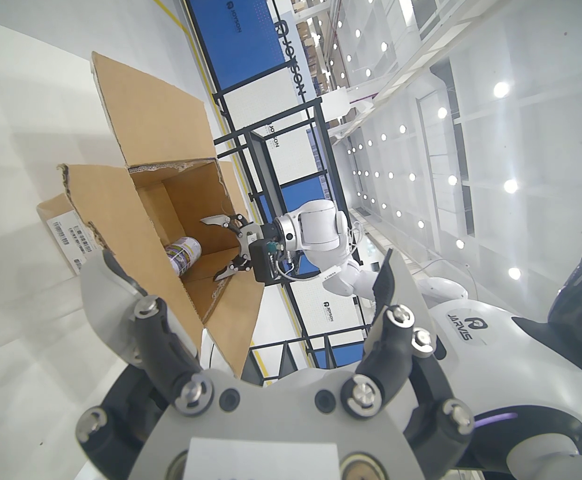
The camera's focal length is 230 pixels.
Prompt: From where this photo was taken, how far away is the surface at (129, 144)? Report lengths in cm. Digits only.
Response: 25.0

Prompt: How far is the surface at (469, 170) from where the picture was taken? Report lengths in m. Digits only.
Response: 4.290

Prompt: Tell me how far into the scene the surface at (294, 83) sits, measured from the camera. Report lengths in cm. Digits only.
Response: 288.5

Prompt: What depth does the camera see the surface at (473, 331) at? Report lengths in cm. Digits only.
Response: 38.7

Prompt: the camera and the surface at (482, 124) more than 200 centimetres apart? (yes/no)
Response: yes

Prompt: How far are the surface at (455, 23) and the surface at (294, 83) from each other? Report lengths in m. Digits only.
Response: 2.708

